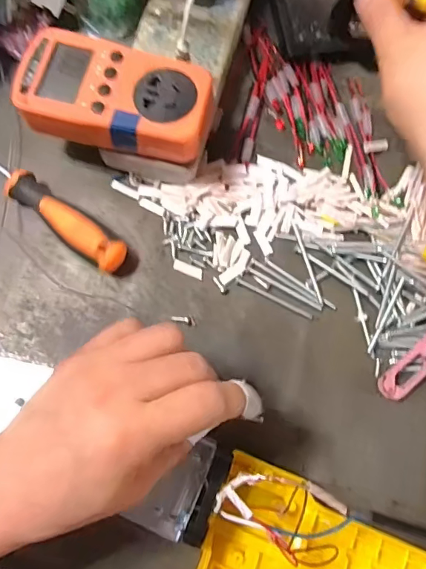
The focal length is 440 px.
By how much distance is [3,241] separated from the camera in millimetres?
328

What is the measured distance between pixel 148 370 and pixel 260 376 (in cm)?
12.8

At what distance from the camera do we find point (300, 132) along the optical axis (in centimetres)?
35.8

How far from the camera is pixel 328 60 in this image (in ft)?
1.227

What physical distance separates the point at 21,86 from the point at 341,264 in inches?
10.05

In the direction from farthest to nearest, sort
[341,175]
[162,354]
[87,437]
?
[341,175] > [162,354] > [87,437]

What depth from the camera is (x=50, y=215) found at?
312 millimetres

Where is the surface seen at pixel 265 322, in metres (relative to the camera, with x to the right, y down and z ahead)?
(0.038, 0.027, 0.323)

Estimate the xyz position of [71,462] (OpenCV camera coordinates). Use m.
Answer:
(-0.059, 0.074, 0.185)

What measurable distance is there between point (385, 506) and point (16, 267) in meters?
0.309

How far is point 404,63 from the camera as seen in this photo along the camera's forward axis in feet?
0.732

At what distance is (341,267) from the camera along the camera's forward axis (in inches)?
13.00

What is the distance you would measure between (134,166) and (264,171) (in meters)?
0.102

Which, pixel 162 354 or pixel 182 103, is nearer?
pixel 162 354

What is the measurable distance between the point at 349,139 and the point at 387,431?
0.227 meters

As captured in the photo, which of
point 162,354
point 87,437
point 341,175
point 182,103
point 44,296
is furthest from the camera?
point 341,175

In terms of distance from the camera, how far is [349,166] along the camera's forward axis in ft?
1.160

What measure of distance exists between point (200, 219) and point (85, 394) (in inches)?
6.88

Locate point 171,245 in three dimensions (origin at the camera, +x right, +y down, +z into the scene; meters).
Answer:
(-0.032, -0.030, 0.332)

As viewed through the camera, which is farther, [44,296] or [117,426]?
[44,296]

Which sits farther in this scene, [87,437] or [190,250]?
[190,250]

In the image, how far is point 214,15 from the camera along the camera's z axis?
1.143 feet

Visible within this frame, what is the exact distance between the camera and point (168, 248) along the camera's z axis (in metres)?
0.332
